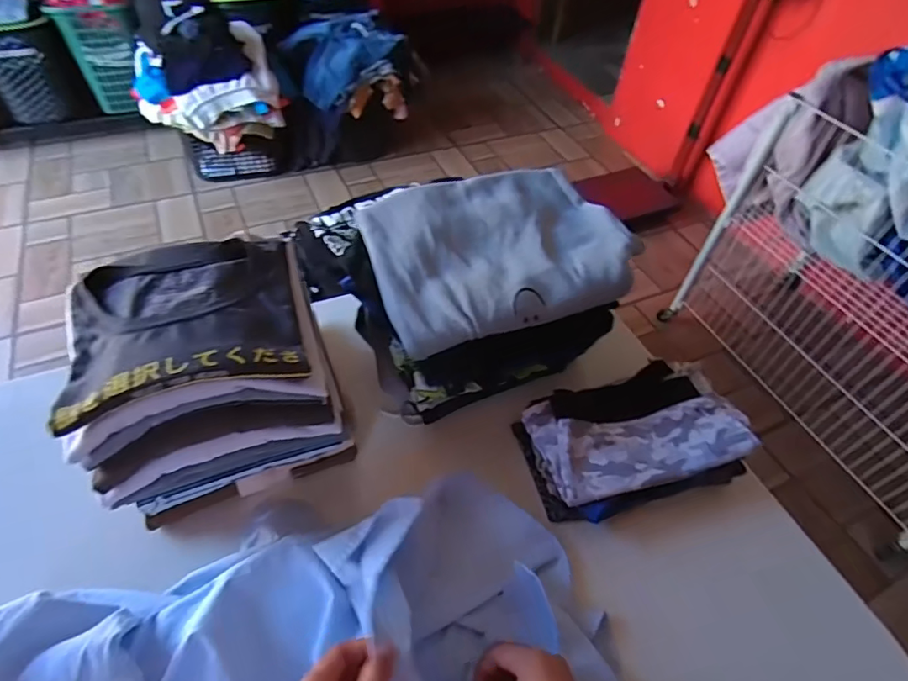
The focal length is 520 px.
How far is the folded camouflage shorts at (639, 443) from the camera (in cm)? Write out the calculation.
Edges: (536, 462), (741, 411)
Real span ≈ 24.4 cm
Apparent span = √((741 - 536)² + (462 - 411)²) = 211 px
Distance = focal length × real span / apparent span = 520 × 24.4 / 211 = 60.1 cm
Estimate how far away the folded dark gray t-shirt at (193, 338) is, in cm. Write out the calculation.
Edges: (48, 425), (308, 362)
Real span ≈ 25.3 cm
Apparent span = √((308 - 48)² + (425 - 362)²) = 268 px
Distance = focal length × real span / apparent span = 520 × 25.3 / 268 = 49.1 cm
